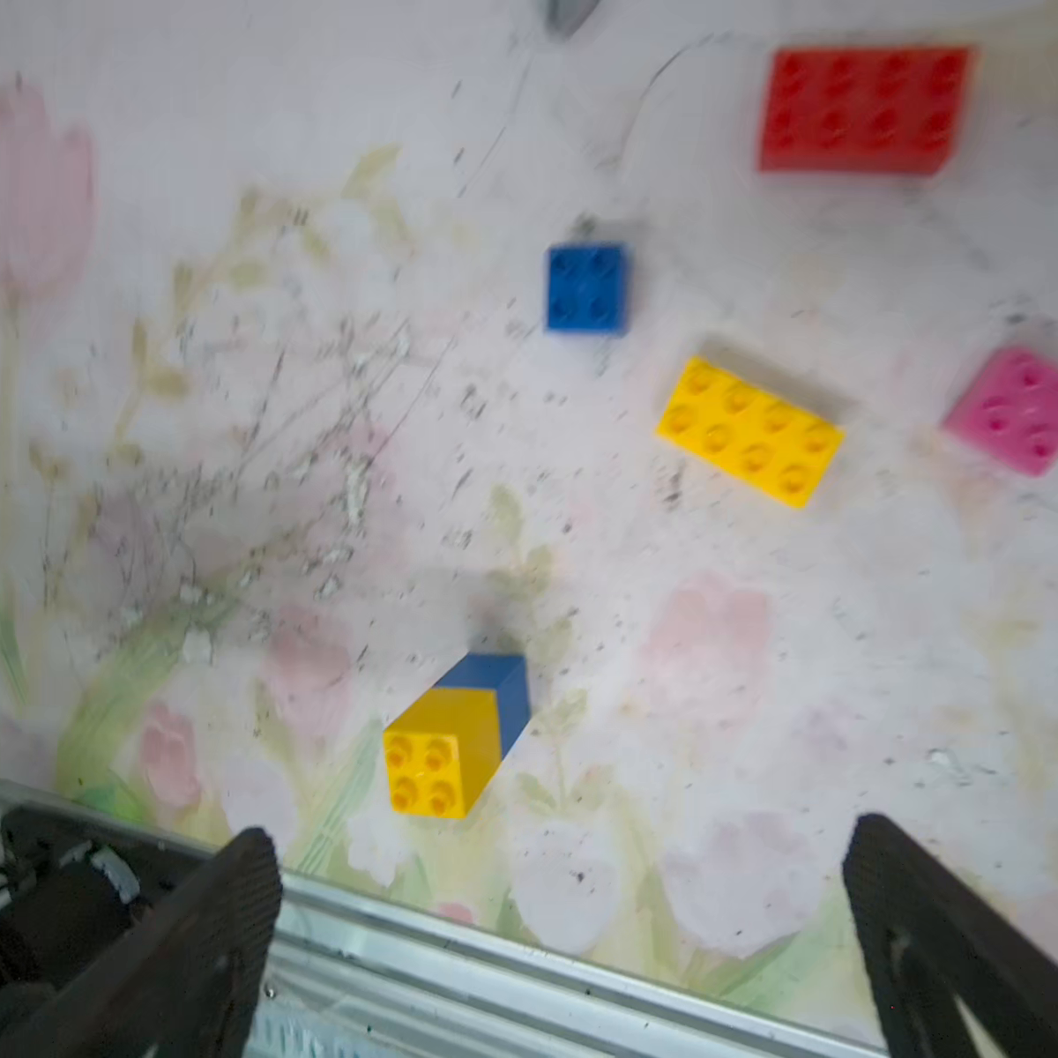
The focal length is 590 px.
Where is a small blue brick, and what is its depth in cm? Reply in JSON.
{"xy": [585, 266], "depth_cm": 23.7}
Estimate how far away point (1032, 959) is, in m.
0.065
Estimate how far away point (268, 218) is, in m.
0.298
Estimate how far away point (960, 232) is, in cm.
21.7
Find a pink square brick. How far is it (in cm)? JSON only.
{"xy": [1026, 406], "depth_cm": 20.2}
